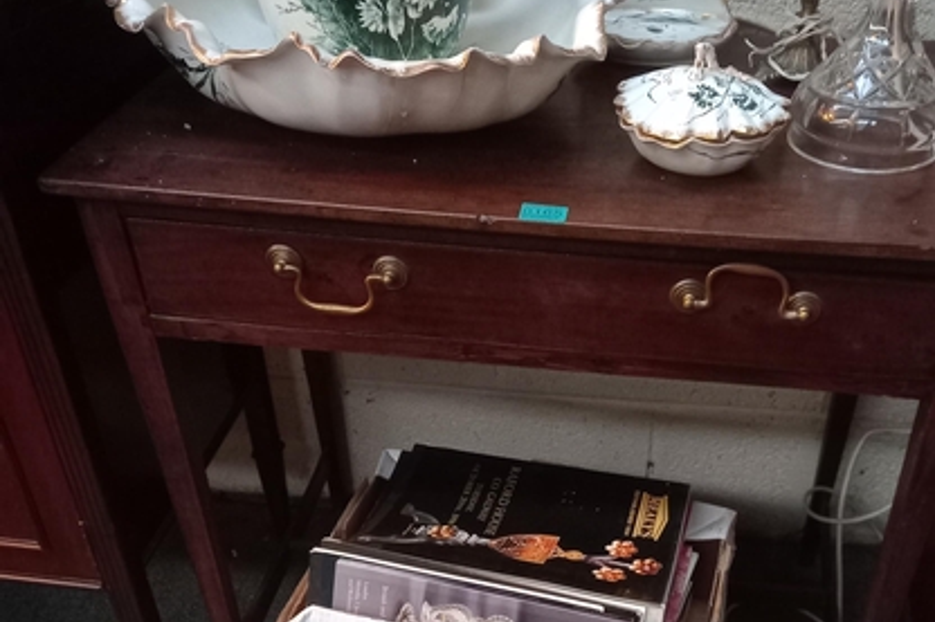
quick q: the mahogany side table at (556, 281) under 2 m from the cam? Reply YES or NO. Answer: YES
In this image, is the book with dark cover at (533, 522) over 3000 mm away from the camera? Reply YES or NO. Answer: NO
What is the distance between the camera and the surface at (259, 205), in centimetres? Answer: 117.7 cm
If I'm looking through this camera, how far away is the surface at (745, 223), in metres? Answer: 1.158 m
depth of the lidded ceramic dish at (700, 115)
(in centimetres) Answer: 117.4 cm
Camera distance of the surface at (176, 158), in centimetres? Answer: 121.8 cm
